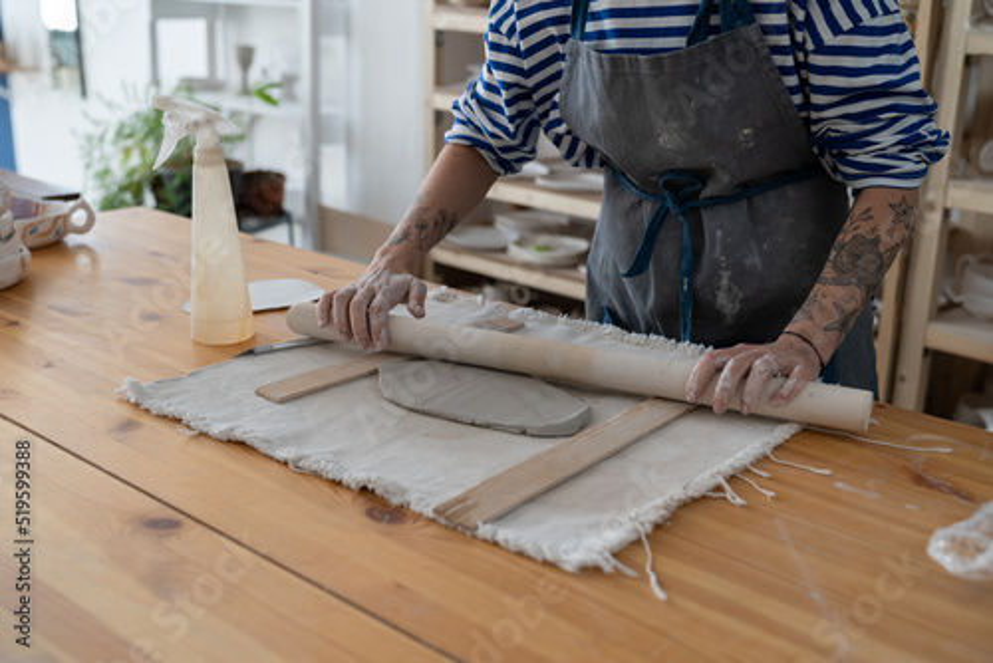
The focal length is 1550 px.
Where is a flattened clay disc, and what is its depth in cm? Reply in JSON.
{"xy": [483, 397], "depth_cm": 153.5}
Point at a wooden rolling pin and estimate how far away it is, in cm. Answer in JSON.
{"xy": [596, 366], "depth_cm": 154.9}
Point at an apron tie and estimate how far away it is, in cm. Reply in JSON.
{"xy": [680, 207], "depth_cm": 178.6}
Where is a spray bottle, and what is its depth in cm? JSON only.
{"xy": [211, 227], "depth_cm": 168.0}
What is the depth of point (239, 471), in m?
1.412
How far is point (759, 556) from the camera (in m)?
1.293
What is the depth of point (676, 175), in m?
1.760
